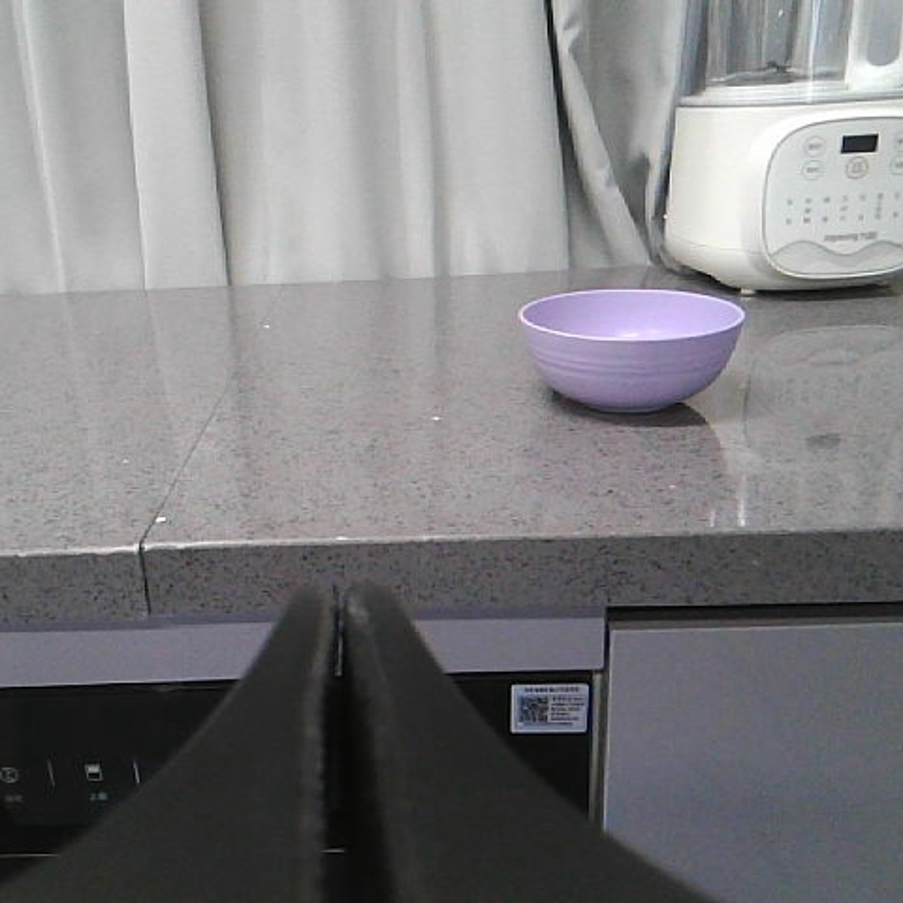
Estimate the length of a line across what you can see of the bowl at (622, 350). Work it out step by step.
Actual span ≈ 11.5 cm
Edge pixels: (531, 350), (732, 350)
Span in the image = 732 − 531 = 201 px
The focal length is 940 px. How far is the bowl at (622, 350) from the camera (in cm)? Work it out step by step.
Depth = focal length × actual span ÷ span in the image = 940 × 11.5 ÷ 201 = 53.8 cm
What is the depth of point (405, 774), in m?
0.077
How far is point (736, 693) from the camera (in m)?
0.482
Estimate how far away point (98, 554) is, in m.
0.455
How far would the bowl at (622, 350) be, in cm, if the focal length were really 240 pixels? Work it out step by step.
Depth = focal length × actual span ÷ span in the image = 240 × 11.5 ÷ 201 = 13.7 cm
